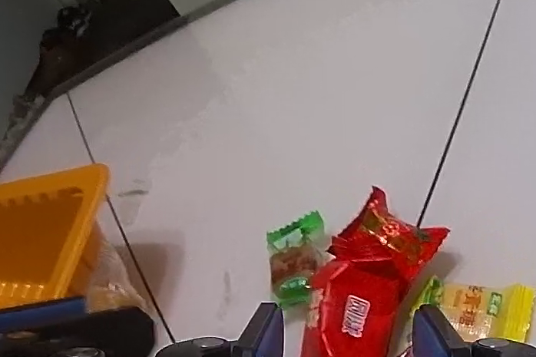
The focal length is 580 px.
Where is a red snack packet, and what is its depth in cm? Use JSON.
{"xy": [378, 253], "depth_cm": 19.9}
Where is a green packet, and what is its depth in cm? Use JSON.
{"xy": [293, 246], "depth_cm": 23.7}
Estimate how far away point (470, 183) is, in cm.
23.9
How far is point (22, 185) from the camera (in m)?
0.268
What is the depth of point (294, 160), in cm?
29.4
